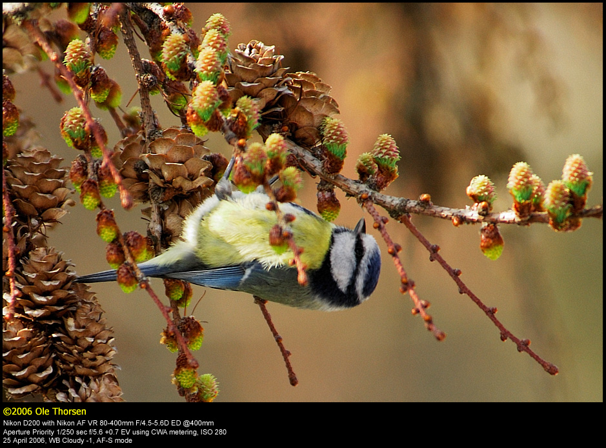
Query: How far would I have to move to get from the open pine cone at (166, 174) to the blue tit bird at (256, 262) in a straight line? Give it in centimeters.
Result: 7.3 centimeters
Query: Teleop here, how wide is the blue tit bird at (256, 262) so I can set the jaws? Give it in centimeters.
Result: 4.5 centimeters
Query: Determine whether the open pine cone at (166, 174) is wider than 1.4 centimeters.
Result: yep
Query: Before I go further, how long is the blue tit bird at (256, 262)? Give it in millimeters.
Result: 131 millimeters
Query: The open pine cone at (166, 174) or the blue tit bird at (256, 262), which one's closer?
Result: the open pine cone
